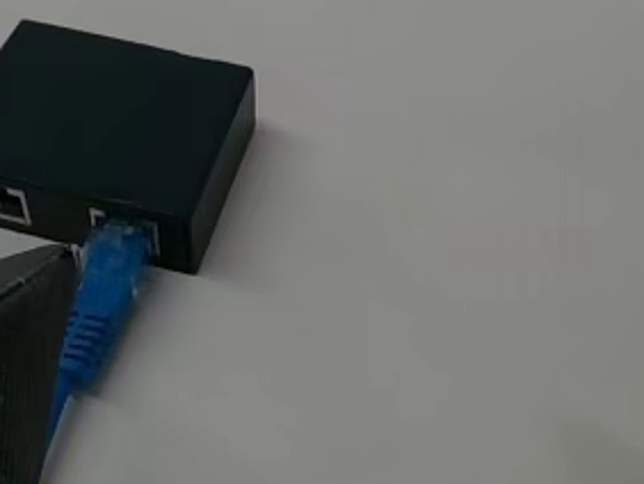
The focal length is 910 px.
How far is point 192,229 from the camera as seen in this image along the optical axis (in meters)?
0.165

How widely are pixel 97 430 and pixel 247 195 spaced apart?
0.059 metres

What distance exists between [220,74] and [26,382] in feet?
0.362

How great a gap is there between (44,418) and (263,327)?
0.276 feet

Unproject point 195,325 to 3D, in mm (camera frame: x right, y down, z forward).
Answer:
(-24, 16, 172)

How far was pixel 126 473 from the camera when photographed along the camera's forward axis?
150mm

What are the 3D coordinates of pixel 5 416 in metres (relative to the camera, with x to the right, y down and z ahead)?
(-0.027, 0.015, 0.077)

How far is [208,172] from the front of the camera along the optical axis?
168mm

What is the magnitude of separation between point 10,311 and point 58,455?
82 millimetres

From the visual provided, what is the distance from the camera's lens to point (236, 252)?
0.598ft

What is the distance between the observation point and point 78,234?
17.3cm

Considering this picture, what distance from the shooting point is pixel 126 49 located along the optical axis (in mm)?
185

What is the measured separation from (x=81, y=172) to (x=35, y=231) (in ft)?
0.063

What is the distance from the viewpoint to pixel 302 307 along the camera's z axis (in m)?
0.176

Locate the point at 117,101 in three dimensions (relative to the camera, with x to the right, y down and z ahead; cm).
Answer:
(-4.1, -2.8, 17.6)

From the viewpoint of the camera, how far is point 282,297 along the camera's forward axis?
0.177 m

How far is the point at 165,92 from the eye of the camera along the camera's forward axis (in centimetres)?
17.9
